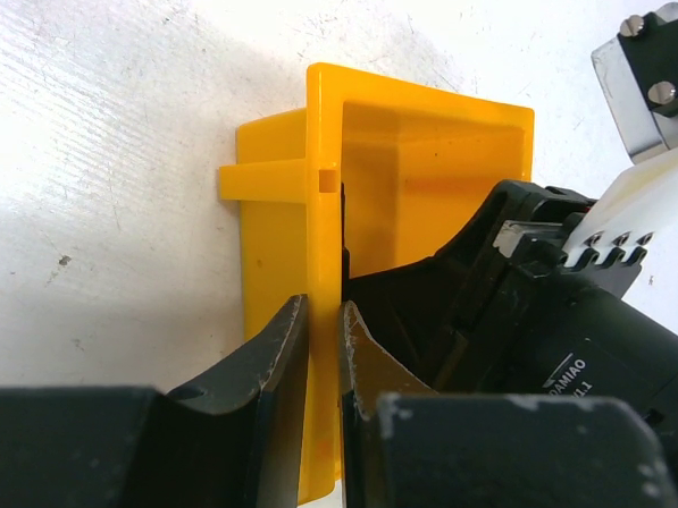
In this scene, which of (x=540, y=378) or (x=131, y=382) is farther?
(x=131, y=382)

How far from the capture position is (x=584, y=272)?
138 mm

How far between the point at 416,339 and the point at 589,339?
70 mm

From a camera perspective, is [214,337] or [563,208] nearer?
[563,208]

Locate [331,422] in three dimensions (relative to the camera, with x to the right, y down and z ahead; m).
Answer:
(-0.003, 0.057, 0.151)

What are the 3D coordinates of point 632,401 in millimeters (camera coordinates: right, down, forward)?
(78, 40, 118)

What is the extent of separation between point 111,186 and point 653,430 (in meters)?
0.191

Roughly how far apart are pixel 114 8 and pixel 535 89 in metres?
0.291

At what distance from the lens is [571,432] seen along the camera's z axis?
1.25 inches

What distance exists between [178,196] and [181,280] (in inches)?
1.40

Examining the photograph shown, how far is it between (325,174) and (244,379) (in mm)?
72

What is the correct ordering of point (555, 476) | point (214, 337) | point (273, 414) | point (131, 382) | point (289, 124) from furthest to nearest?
point (214, 337)
point (131, 382)
point (289, 124)
point (273, 414)
point (555, 476)

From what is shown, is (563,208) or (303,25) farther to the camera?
(303,25)

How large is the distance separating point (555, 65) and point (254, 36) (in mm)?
264

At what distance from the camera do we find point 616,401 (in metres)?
0.035

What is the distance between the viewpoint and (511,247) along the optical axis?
13.3 centimetres

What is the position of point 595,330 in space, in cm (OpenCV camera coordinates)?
(7.6, 2.3, 13.1)

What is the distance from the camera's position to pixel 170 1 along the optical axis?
175mm

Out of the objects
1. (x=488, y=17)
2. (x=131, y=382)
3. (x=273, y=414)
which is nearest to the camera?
(x=273, y=414)

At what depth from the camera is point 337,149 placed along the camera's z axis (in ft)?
0.444

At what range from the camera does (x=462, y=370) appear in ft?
0.482

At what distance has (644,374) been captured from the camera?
0.120 meters

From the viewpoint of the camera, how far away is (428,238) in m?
0.244
